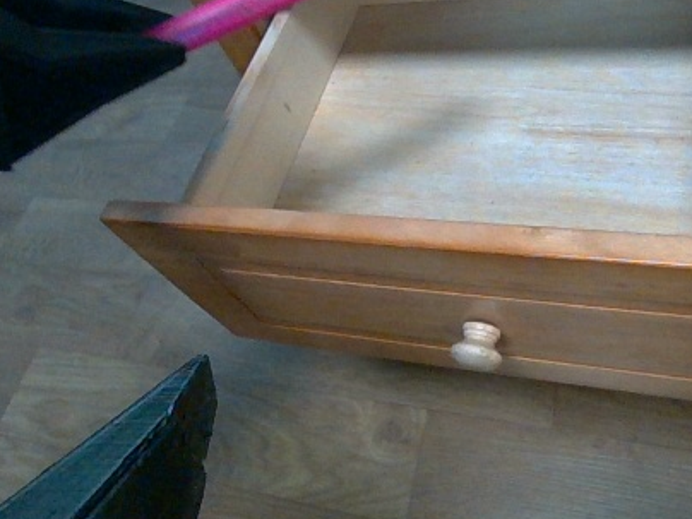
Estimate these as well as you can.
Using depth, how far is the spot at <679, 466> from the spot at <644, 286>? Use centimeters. Roughly 38.9 centimeters
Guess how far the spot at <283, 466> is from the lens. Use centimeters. Roughly 69.8 centimeters
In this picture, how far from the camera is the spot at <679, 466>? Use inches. Roughly 22.0 inches
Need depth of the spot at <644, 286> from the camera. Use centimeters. Roughly 24.9 centimeters
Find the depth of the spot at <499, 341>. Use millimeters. Roughly 339 millimeters
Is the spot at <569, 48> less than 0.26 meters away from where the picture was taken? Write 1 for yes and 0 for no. 0
